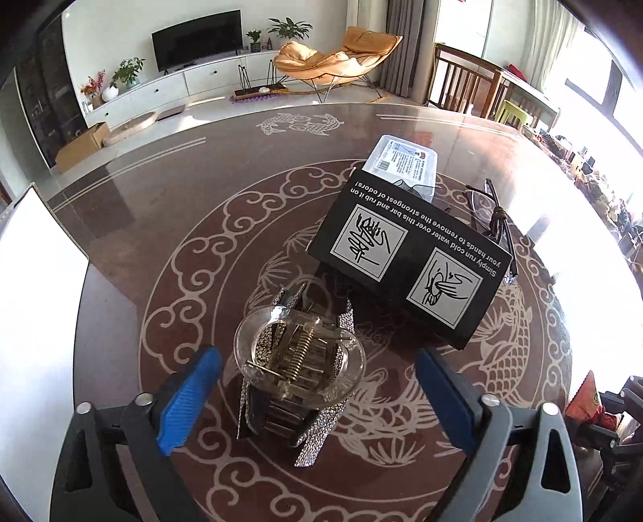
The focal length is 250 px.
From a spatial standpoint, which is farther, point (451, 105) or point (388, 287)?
point (451, 105)

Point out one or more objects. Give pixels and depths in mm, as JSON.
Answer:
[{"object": "black box", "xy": [410, 261], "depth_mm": 118}, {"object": "hair clip", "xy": [299, 361], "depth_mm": 89}]

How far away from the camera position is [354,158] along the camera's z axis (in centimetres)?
24.2

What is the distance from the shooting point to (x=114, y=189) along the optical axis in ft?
0.736

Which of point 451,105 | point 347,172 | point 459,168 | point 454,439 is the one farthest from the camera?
point 451,105

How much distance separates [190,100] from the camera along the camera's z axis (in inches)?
70.21

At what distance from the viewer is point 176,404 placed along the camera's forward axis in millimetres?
68

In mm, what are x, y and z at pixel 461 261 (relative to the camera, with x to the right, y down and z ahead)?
(74, -9, 110)

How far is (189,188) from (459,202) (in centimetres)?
27.3

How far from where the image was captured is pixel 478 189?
0.691 feet

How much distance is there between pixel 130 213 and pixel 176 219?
0.226ft

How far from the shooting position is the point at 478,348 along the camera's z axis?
0.446 feet

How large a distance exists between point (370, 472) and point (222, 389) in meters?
0.094

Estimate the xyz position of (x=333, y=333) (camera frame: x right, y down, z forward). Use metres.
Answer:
(0.007, 0.021, 0.095)

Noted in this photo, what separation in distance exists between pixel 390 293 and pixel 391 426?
0.074 metres

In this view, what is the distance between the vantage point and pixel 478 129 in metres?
0.359

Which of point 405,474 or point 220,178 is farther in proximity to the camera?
point 220,178

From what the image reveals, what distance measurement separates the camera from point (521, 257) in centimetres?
18.0
